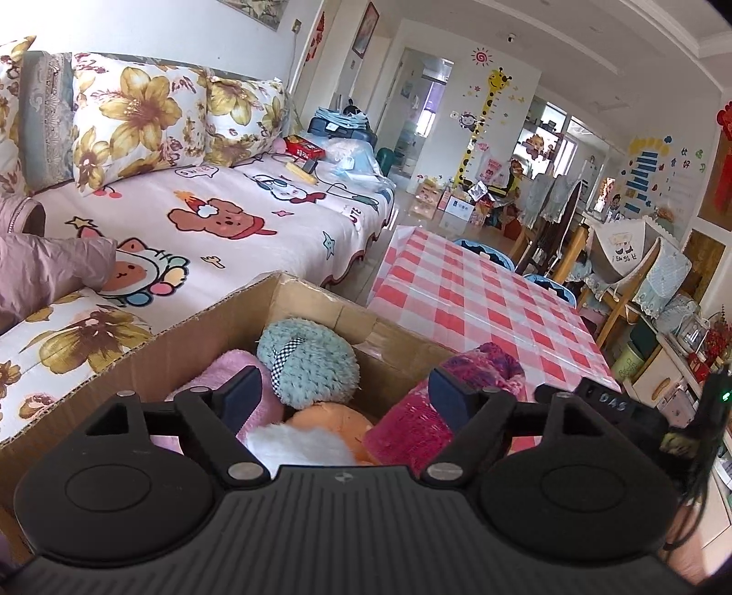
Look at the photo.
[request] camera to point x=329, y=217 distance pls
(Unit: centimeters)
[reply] Approximately 101.2 cm.
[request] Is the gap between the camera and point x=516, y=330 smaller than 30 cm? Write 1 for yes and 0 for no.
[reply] 0
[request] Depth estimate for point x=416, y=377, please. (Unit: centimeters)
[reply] 27.7 cm from the camera.
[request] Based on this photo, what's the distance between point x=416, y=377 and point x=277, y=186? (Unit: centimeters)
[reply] That's roughly 106.1 cm.
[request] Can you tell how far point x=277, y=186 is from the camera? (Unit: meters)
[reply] Its depth is about 1.183 m.
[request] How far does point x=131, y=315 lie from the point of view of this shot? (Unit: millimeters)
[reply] About 342 mm.
